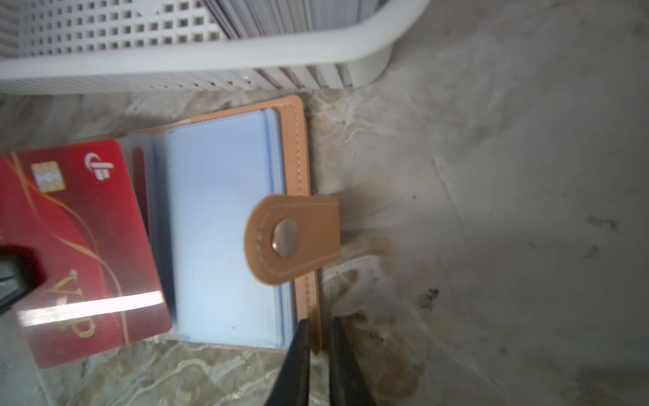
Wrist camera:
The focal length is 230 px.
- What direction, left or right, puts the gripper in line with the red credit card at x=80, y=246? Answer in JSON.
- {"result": "left"}
